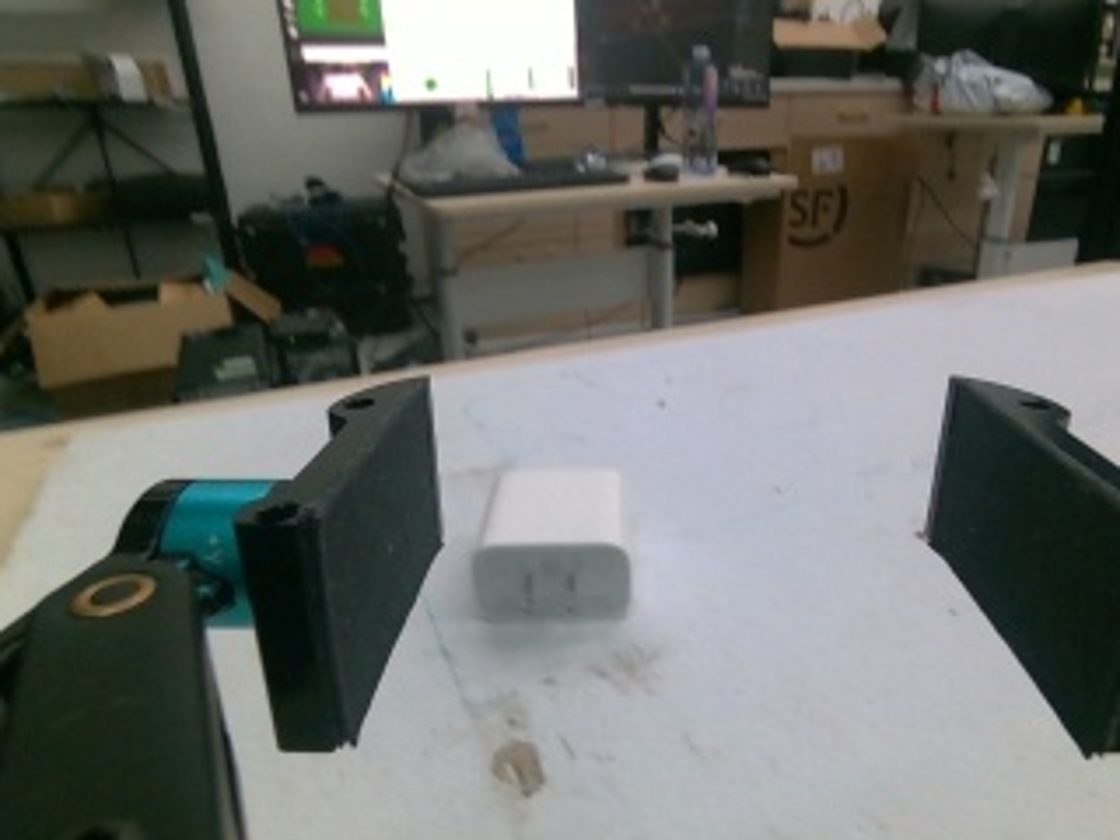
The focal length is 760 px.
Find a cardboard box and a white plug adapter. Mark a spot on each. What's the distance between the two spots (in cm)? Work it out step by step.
Cardboard box: at (824, 236), depth ~ 258.4 cm
White plug adapter: at (551, 554), depth ~ 22.2 cm
Offset across the image ~ 97.5 cm
Depth offset = 258.4 - 22.2 = 236.2 cm
Straight-line distance = sqrt(offset across the image**2 + depth offset**2) = sqrt(97.5**2 + 236.2**2) = 255.5 cm
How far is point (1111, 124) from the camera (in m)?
1.313
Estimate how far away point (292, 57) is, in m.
1.454
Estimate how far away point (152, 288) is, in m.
2.272
